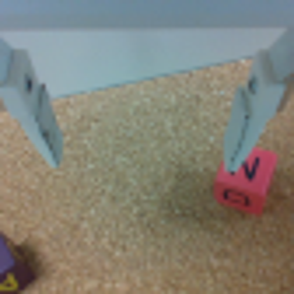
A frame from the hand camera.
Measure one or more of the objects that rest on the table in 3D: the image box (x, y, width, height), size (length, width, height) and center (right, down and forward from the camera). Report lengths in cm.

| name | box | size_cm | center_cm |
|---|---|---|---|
| red letter cube | [214, 147, 62, 67] | [3.6, 3.6, 3.6] | [7.1, 2.4, 26.7] |

